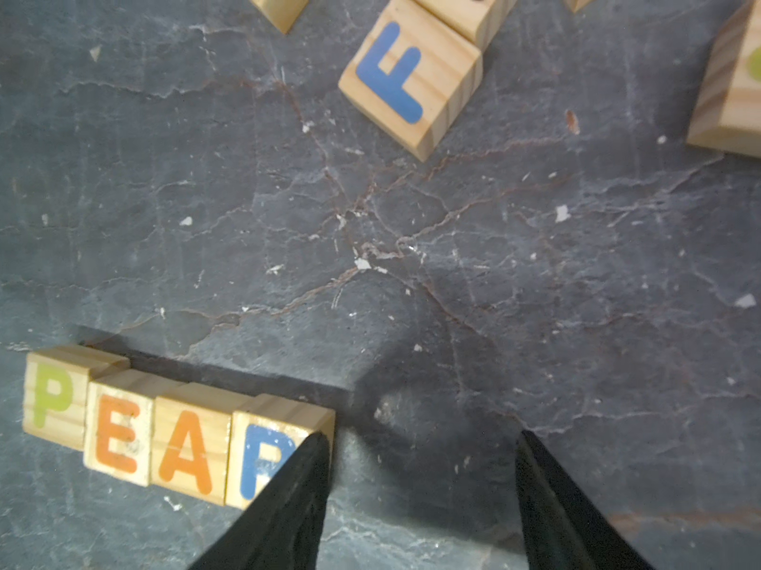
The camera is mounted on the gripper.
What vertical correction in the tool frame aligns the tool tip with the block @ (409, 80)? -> 0.094 m up.
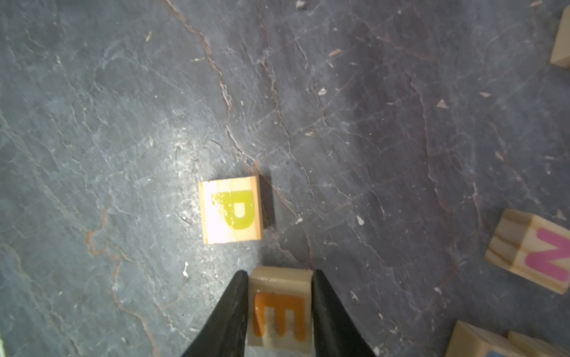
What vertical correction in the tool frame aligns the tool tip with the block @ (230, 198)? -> 0.032 m up.
